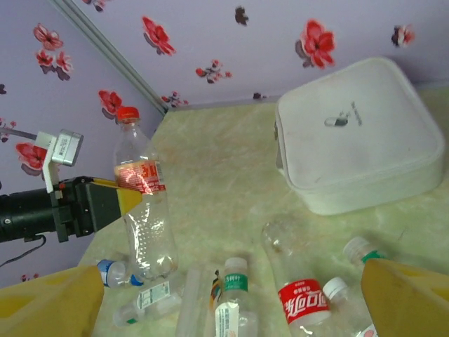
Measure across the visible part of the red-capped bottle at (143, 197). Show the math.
True span ≈ 24.2 cm
Opposite edges: (127, 106), (157, 277)
Apparent span = √((157 − 127)² + (277 − 106)²) = 174 px
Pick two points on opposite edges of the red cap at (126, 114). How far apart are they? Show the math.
True span ≈ 3.0 cm
Opposite edges: (117, 114), (138, 114)
Apparent span = 138 − 117 = 21 px
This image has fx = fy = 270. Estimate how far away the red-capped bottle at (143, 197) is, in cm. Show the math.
Distance from the camera = focal length × true span ÷ apparent span = 270 × 24.2 ÷ 174 = 37.6 cm
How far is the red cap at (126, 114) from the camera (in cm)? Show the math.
Distance from the camera = focal length × true span ÷ apparent span = 270 × 3.0 ÷ 21 = 38.6 cm
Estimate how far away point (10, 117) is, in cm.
67.8
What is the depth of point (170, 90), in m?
0.927
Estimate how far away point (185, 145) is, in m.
0.806
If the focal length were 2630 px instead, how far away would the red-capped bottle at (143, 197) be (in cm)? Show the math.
Distance from the camera = focal length × true span ÷ apparent span = 2630 × 24.2 ÷ 174 = 365.8 cm
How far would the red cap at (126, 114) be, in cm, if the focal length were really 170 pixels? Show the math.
Distance from the camera = focal length × true span ÷ apparent span = 170 × 3.0 ÷ 21 = 24.3 cm
